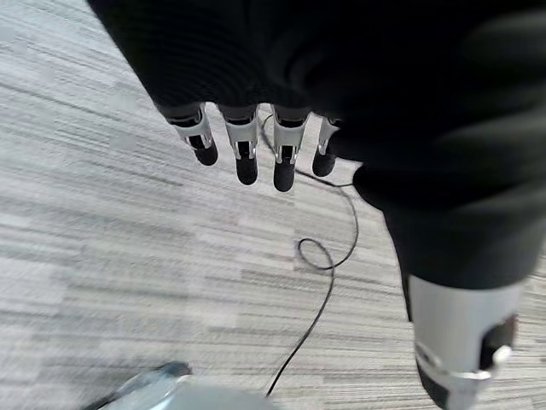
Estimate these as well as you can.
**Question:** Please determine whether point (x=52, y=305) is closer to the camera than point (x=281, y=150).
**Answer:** No

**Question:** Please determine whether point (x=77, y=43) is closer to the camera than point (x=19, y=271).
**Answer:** No

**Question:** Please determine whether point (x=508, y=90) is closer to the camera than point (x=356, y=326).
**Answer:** Yes

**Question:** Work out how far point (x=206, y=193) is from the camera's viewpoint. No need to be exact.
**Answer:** Close to 0.64 m.

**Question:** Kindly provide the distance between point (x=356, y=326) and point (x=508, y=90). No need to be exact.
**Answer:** Best guess: 0.75 m.

